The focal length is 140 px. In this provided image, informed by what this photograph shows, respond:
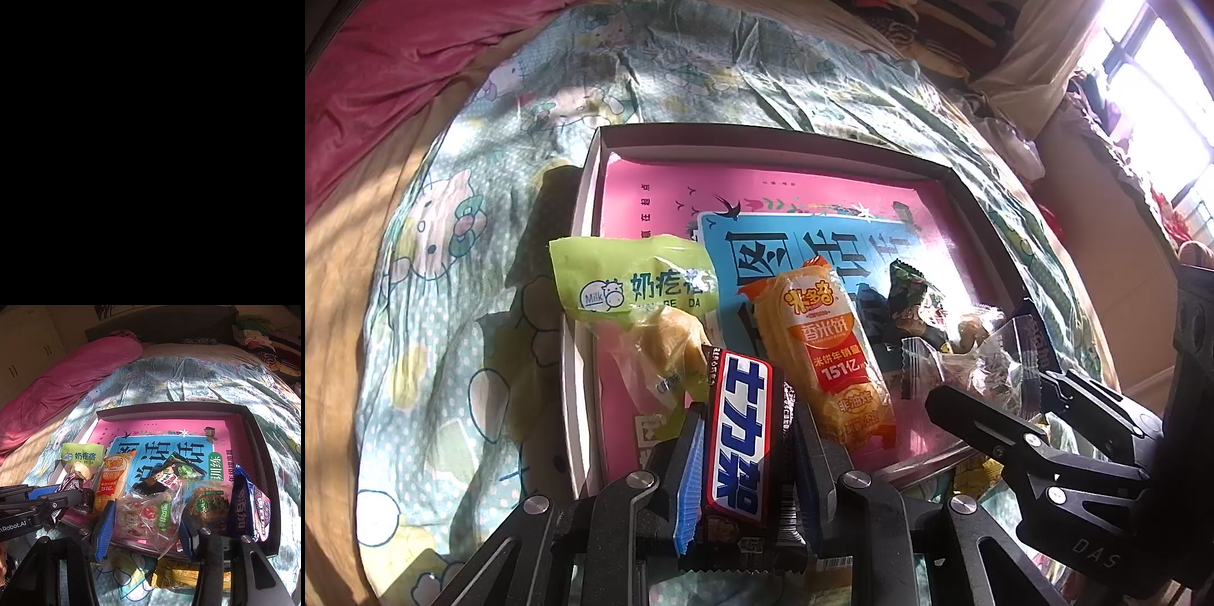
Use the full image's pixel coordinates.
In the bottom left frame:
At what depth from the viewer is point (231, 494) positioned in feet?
0.370

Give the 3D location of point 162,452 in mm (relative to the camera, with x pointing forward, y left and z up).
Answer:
(203, -17, 4)

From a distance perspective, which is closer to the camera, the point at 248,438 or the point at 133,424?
the point at 248,438

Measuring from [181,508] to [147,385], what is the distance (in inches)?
15.11

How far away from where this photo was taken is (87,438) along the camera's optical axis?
10.43 inches

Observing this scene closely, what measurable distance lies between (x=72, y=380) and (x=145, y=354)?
2.119 ft

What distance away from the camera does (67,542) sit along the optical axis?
58 mm

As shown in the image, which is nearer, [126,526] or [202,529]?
[202,529]

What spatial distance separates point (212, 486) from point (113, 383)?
0.525 m

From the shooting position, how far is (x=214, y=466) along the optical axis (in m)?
0.169

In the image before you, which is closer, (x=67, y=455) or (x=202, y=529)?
(x=202, y=529)

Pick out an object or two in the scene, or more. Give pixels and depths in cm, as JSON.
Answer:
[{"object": "pink blanket", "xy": [65, 381], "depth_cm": 49.1}, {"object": "blue cookie packet", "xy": [248, 508], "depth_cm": 8.2}, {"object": "brown packet", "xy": [209, 506], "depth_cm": 10.9}, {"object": "orange rice-cracker packet", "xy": [112, 481], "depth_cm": 16.2}, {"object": "dark green packet", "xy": [170, 476], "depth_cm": 14.8}, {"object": "green milk-snack bag", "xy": [82, 455], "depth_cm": 21.0}]

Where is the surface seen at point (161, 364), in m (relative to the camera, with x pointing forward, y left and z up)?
(0.456, -0.045, 0.346)

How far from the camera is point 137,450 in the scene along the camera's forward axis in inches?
8.65

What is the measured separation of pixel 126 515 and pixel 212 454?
5.48 inches

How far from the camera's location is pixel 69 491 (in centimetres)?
13.5

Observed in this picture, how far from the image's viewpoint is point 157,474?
15.1cm

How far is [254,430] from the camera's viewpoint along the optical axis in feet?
0.560
